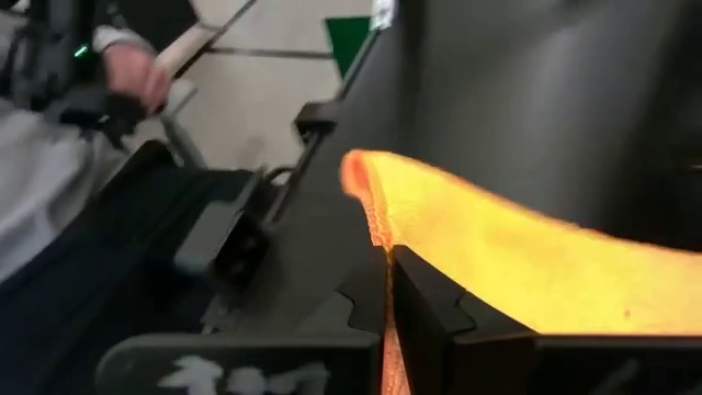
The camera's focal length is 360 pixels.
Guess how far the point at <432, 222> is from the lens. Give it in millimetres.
about 150 mm
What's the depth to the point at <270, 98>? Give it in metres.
about 1.69 m
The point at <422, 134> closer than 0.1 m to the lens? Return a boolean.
false
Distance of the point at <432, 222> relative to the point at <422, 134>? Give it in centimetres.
about 15 cm
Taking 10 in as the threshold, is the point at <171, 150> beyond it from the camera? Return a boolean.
true
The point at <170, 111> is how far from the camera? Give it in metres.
about 0.62 m
